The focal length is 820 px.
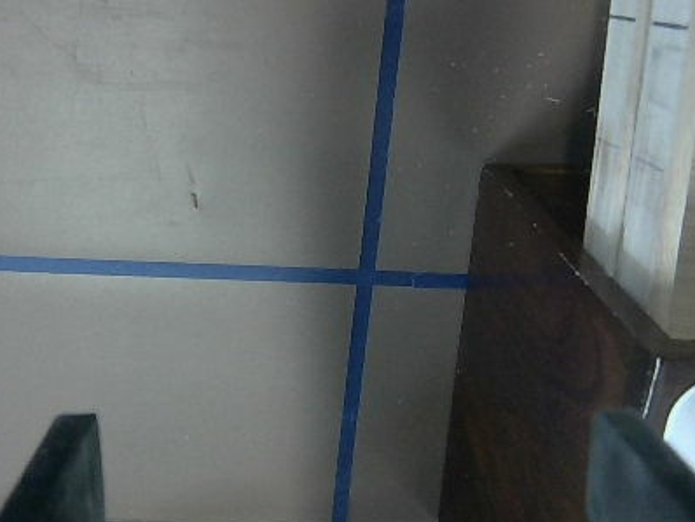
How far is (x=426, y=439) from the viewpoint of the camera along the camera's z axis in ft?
1.773

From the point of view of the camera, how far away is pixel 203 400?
20.15 inches

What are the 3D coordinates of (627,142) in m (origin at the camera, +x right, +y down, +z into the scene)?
(0.107, -0.046, 0.320)

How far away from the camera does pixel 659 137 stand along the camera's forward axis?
0.973ft

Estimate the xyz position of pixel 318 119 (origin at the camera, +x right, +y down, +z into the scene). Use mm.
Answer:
(-16, -78, 446)

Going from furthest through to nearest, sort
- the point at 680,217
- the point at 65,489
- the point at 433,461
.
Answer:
the point at 433,461 > the point at 680,217 > the point at 65,489

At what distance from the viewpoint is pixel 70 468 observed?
12.3 centimetres

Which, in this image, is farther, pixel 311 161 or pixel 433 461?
pixel 433 461

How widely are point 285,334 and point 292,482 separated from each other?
0.365 ft

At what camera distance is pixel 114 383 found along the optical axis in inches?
19.70

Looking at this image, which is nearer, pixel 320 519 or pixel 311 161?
pixel 311 161

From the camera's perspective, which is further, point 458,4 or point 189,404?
point 189,404

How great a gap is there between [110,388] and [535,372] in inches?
10.33

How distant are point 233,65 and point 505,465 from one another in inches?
9.86

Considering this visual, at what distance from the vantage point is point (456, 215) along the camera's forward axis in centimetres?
47.8

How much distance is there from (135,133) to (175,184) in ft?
0.118

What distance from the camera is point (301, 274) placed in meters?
0.483

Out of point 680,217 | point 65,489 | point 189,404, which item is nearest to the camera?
point 65,489

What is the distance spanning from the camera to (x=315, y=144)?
451mm

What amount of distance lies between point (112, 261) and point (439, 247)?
19.1 centimetres

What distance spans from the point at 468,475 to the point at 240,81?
0.264 meters

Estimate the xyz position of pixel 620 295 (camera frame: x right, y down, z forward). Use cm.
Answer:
(10.3, 1.3, 31.9)

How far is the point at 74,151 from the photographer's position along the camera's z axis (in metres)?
0.438
